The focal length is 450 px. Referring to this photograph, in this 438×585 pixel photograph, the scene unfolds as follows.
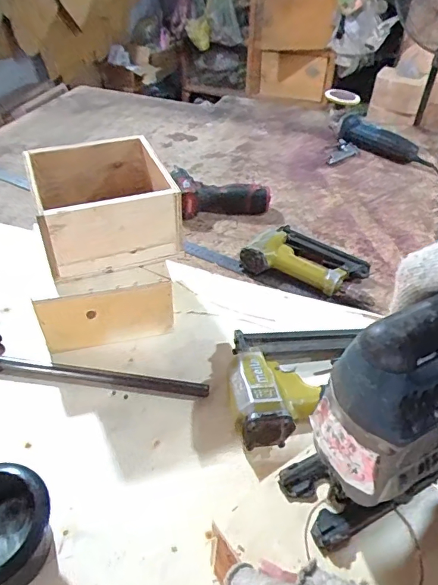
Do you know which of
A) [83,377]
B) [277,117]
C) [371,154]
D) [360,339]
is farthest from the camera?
[277,117]

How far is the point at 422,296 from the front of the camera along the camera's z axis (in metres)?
0.27

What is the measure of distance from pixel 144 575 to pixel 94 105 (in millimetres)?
1216

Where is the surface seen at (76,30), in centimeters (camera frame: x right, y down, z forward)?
(-73.5, -135.2, 233.3)

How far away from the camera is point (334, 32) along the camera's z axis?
227.0cm

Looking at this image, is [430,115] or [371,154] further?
[430,115]

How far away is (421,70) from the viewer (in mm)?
2227

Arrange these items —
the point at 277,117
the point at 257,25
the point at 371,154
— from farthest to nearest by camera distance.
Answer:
the point at 257,25, the point at 277,117, the point at 371,154

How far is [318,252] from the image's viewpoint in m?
0.78

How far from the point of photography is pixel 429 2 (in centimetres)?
190.2

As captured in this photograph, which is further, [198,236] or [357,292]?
[198,236]

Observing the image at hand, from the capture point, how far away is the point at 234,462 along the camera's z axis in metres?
0.48

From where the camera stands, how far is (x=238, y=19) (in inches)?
99.38

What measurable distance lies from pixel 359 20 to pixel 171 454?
234.4 centimetres

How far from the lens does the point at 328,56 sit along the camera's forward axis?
7.815 feet

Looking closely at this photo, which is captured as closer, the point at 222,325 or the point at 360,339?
the point at 360,339

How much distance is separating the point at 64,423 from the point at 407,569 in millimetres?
364

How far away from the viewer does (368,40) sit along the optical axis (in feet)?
7.51

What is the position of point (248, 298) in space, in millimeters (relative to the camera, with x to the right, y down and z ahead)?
(44, 9, 683)

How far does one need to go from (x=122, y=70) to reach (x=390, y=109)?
4.852 ft

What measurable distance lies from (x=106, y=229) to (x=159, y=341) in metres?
0.17

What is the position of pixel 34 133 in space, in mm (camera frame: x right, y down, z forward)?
(-460, -395, 1125)

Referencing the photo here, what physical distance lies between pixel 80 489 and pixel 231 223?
0.56 metres
